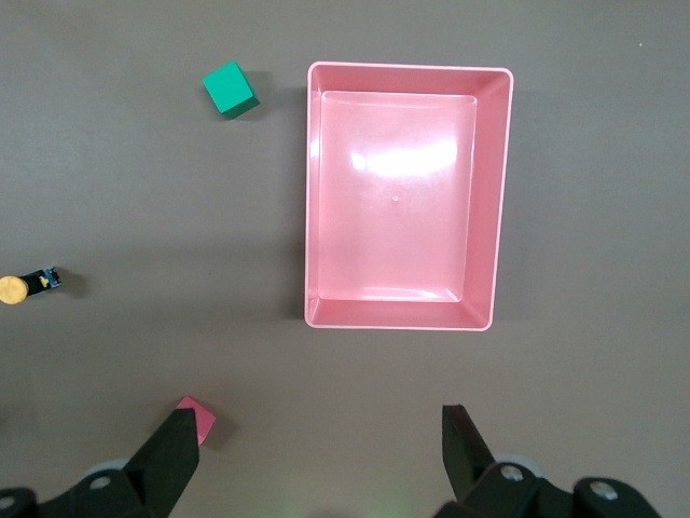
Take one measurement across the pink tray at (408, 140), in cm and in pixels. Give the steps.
True span ≈ 32.6 cm
Opposite edges: (404, 328), (411, 65)
Span in pixels = √((411 − 404)² + (328 − 65)²) = 263 px
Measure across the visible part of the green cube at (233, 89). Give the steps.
True span ≈ 4.8 cm
Opposite edges: (214, 100), (247, 82)
Span in pixels = √((247 − 214)² + (100 − 82)²) = 38 px
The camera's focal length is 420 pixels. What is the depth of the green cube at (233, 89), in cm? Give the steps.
Distance from the camera = focal length × true span / span in pixels = 420 × 4.8 / 38 = 53.1 cm
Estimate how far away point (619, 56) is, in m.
0.570
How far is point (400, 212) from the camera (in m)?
0.606
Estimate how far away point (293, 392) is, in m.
0.659
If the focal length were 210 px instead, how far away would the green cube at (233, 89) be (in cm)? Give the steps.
Distance from the camera = focal length × true span / span in pixels = 210 × 4.8 / 38 = 26.5 cm
